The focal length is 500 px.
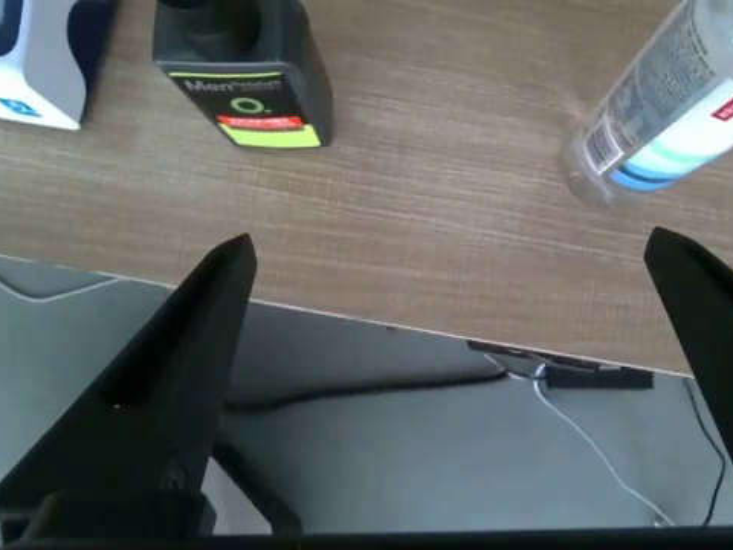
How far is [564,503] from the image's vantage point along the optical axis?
0.98 m

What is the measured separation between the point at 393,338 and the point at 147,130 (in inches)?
30.01

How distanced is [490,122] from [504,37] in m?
0.06

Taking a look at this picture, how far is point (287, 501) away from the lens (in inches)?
40.79

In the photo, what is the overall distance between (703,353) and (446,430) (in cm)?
97.3

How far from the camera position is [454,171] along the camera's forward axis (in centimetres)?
31.2

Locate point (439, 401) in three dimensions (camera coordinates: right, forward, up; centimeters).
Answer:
(15.1, 101.5, -25.9)

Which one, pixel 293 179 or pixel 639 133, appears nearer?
pixel 639 133

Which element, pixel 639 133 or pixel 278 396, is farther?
pixel 278 396

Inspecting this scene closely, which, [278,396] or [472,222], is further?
[278,396]

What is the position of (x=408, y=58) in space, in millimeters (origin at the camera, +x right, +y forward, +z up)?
(28, 321, 141)

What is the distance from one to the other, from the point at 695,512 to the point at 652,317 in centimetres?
94.4

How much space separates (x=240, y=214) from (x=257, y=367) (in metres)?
0.78

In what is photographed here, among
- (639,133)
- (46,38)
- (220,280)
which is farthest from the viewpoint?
(46,38)

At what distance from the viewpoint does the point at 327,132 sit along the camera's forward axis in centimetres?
30.3

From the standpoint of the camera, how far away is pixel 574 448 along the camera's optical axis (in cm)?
98.3

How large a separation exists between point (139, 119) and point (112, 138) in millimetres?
21

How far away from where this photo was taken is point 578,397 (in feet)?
3.23

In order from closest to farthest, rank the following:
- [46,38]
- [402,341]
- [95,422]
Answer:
1. [95,422]
2. [46,38]
3. [402,341]

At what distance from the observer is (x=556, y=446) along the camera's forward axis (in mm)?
987

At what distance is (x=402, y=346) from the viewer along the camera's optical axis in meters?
1.02

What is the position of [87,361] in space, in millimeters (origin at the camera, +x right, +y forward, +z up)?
(-538, 1009, -168)

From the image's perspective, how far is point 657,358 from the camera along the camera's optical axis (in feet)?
0.94
